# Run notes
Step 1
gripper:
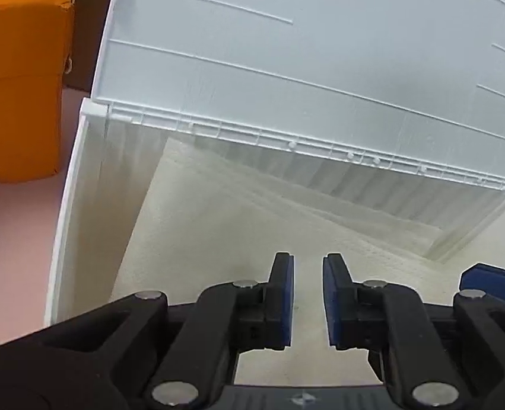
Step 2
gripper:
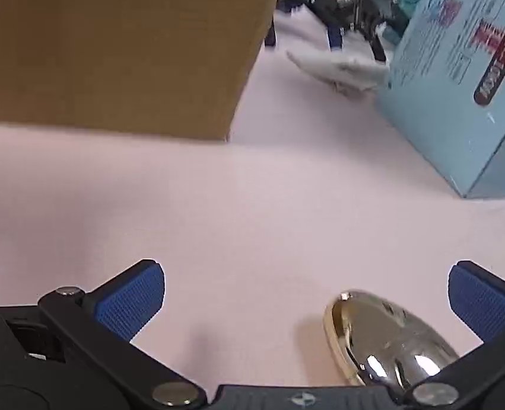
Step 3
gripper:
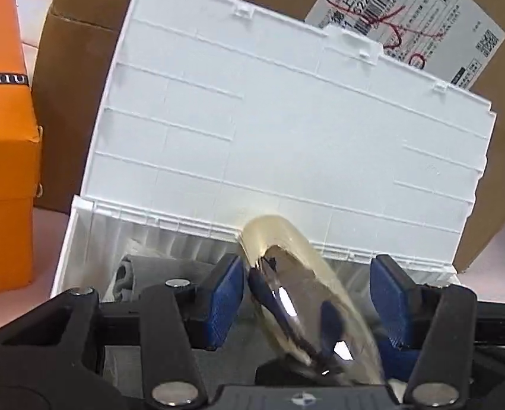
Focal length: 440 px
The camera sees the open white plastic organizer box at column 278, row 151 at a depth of one hundred ninety-eight millimetres.
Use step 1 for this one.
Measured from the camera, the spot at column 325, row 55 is one hundred forty-eight millimetres away.
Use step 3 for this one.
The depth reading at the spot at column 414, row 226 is two hundred thirty millimetres.
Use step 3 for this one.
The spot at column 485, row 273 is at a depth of four hundred forty millimetres.
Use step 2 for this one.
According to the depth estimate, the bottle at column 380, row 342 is one hundred eighty-five millimetres from the camera.
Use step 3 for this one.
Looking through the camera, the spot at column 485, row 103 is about two hundred twenty-one millimetres away.
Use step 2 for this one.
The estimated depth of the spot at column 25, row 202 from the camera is two hundred fifteen millimetres.
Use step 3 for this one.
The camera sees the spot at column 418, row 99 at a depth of two hundred ten millimetres.
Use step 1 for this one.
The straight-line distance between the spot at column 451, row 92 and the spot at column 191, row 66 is one hundred three millimetres.
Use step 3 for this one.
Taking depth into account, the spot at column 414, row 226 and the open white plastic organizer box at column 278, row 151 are ninety millimetres apart.
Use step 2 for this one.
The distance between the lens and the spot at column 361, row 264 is two hundred sixty-five millimetres.
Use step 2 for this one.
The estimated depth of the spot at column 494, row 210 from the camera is three hundred eighty-seven millimetres.
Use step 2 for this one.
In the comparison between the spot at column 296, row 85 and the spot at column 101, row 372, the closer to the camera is the spot at column 101, row 372.
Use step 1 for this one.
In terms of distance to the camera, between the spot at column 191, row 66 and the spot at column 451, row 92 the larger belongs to the spot at column 451, row 92.
